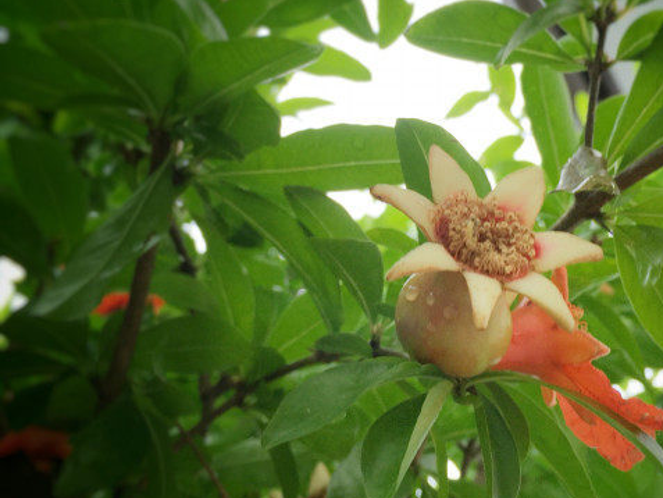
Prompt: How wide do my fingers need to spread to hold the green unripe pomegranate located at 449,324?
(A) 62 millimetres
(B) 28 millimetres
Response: B

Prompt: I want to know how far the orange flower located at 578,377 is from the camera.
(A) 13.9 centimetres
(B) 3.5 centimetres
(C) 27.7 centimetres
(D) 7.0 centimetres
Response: C

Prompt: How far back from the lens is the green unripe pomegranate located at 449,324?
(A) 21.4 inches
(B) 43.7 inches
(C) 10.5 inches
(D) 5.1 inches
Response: C

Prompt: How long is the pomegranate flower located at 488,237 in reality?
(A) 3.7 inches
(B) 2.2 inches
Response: B

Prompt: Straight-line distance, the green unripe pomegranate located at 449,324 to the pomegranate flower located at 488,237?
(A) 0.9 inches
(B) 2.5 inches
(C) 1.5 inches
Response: A

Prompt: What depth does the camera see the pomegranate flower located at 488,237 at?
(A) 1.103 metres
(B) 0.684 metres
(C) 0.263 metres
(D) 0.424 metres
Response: C

